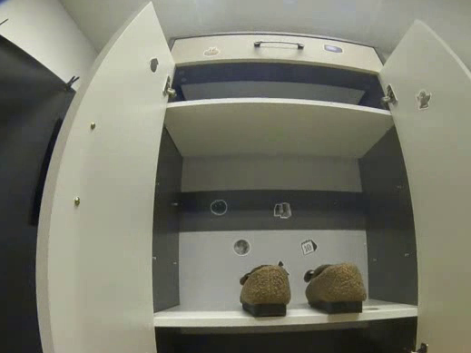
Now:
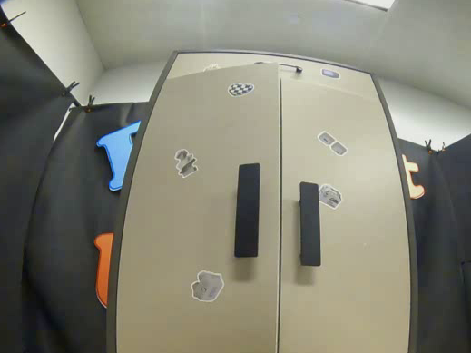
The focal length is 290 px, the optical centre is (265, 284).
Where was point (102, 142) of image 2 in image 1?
hidden
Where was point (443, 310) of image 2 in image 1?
hidden
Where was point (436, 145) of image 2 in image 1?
hidden
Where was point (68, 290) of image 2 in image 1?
hidden
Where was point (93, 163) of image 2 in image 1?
hidden
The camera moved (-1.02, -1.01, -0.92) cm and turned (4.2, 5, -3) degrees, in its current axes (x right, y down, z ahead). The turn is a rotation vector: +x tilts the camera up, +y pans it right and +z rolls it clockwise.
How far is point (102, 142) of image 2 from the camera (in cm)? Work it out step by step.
Match in image 1: hidden, so can't triangulate
Depth by eye ≈ 91.1 cm
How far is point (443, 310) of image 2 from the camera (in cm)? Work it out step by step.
Match in image 1: hidden, so can't triangulate
Depth by eye ≈ 107.9 cm
